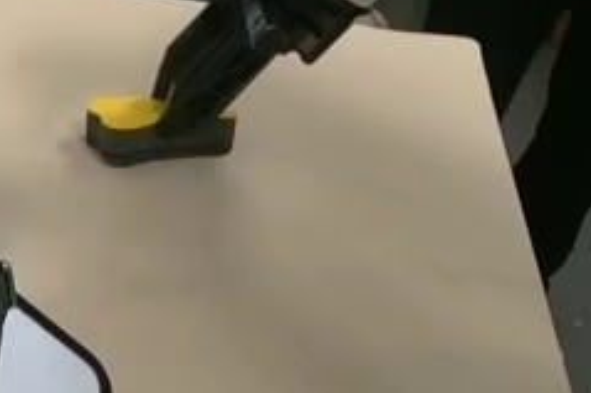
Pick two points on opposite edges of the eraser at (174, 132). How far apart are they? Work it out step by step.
True size ≈ 6.8 cm
Edge pixels: (87, 132), (233, 132)
Size in pixels = 233 - 87 = 146 px
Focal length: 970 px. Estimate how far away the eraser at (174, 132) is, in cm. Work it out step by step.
Depth = focal length * true size / size in pixels = 970 * 6.8 / 146 = 45.2 cm
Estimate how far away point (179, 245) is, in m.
0.397
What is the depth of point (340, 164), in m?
0.471
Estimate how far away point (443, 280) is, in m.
0.402
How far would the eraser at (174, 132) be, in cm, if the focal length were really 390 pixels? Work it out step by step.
Depth = focal length * true size / size in pixels = 390 * 6.8 / 146 = 18.2 cm
